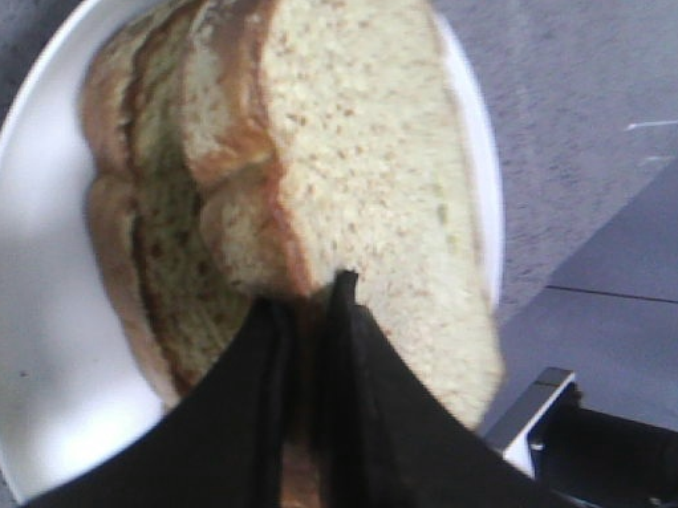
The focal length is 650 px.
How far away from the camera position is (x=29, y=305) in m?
0.140

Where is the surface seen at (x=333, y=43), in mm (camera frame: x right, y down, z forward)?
(-1, -42, 128)

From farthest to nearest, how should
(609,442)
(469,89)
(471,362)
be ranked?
(609,442), (469,89), (471,362)

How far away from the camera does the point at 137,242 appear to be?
13.5cm

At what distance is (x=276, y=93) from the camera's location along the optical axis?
4.41 inches

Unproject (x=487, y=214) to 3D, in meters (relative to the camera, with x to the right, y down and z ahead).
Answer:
(0.058, -0.016, 0.256)

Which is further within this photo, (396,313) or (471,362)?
(471,362)

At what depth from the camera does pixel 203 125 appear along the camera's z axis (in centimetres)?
11.5

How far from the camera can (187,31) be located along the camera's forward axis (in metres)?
0.124

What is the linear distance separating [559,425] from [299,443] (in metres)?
0.466

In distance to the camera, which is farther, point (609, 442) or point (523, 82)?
point (609, 442)

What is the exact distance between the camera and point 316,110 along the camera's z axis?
0.122 meters

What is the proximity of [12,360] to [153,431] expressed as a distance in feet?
0.254

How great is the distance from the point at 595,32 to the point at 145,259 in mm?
295

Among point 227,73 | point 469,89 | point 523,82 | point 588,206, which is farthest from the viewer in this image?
point 588,206

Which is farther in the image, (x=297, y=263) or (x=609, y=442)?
(x=609, y=442)

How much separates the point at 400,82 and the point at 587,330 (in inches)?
42.81

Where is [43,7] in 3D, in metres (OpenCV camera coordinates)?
(-0.067, -0.056, 0.143)

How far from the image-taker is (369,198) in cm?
13.7

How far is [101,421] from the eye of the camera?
0.157m

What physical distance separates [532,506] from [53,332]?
0.116m

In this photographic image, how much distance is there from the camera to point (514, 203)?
298 millimetres

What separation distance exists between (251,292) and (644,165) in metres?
0.352
